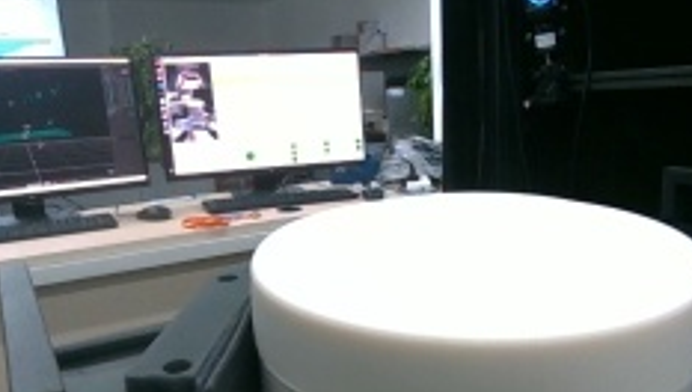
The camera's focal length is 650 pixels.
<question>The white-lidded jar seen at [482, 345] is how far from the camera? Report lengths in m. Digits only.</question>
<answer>0.06</answer>
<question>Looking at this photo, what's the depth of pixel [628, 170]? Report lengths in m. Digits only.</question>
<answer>1.17</answer>
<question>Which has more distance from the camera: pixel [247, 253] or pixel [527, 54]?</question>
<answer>pixel [247, 253]</answer>
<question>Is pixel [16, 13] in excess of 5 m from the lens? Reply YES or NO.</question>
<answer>NO</answer>
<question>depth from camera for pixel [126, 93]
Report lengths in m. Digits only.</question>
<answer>1.75</answer>
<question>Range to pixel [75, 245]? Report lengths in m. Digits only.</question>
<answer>1.41</answer>
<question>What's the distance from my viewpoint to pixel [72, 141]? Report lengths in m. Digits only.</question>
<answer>1.70</answer>
